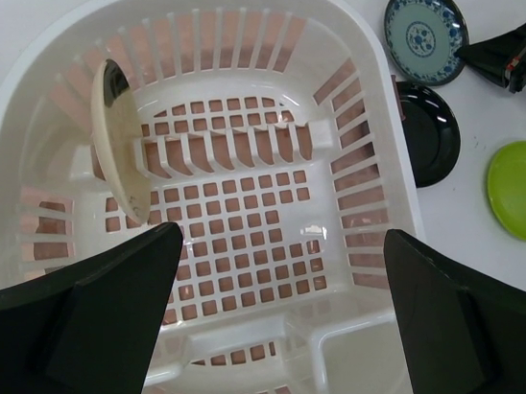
Q: Which half of the photo, left or right, would you crop off to get rid of the black plate at column 431, row 129?
A: right
Q: To slide the black plate at column 431, row 129 away from the centre of the photo, which side of it should I push, right or left?
A: left
